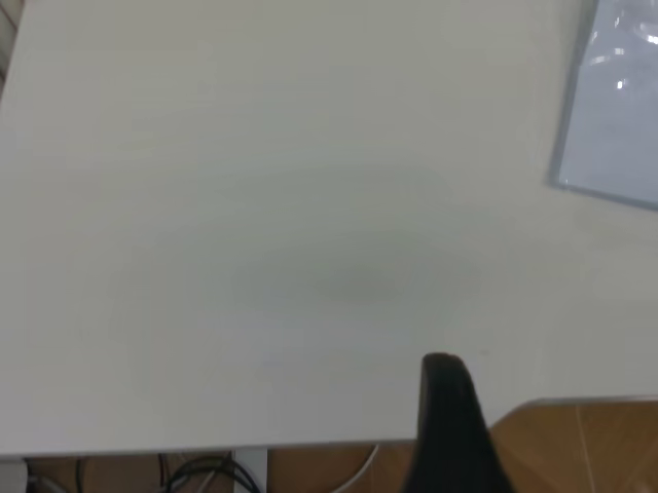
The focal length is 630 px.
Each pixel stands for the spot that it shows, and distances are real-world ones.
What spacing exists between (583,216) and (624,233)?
3.3cm

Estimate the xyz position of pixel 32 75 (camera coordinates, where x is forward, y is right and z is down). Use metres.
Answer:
(0.592, -0.282, -0.167)

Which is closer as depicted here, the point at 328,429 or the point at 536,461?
the point at 328,429

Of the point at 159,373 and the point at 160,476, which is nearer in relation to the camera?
the point at 159,373

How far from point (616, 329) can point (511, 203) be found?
0.410ft

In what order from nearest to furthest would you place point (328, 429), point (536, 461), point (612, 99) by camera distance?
point (328, 429) → point (612, 99) → point (536, 461)

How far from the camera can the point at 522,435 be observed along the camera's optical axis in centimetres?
114.2

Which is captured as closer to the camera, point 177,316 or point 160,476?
point 177,316

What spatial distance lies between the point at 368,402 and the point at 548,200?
22.2 cm

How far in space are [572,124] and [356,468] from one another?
0.769 m

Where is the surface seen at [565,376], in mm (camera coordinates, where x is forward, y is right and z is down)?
(438, 159, 85)

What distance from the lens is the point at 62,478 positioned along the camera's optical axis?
3.782ft

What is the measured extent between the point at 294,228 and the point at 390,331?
0.117m

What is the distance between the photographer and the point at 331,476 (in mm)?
1109

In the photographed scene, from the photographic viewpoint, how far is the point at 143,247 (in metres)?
0.507

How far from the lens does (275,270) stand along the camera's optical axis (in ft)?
1.614

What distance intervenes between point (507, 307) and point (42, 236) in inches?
14.64

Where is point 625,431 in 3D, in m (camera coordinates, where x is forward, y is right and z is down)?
(1.140, 0.519, 0.320)

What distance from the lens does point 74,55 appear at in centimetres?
59.9

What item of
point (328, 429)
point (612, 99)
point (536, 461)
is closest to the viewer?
point (328, 429)

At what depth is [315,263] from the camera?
0.493 metres

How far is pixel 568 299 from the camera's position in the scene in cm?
46.9

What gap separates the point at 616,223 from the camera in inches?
19.70
